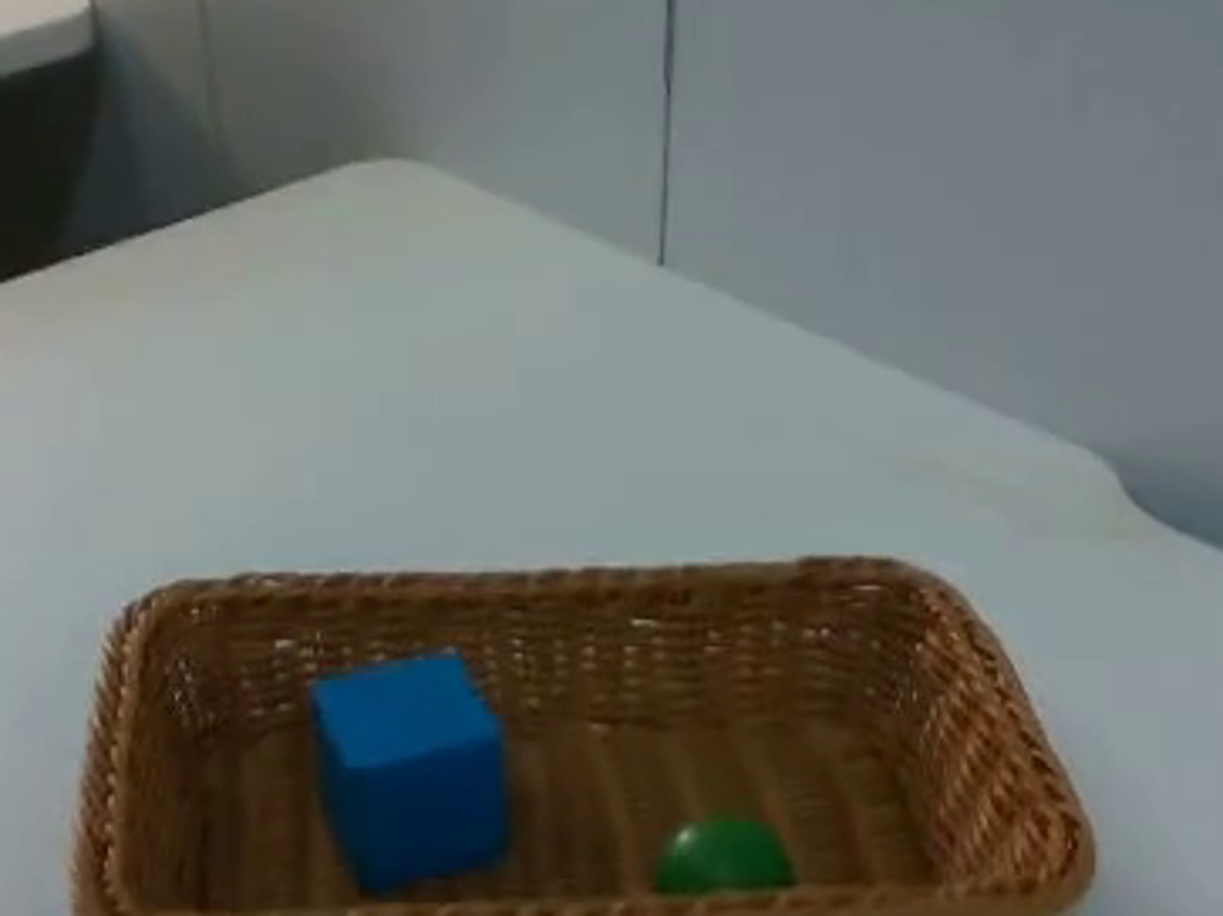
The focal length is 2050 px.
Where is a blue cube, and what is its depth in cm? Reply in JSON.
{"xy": [416, 759], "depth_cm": 62.7}
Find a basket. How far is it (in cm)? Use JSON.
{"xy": [827, 698], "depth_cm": 73.0}
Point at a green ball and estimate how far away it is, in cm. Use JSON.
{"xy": [712, 857], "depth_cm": 61.3}
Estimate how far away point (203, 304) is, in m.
1.029
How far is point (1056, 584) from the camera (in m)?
0.827
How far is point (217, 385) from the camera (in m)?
0.960
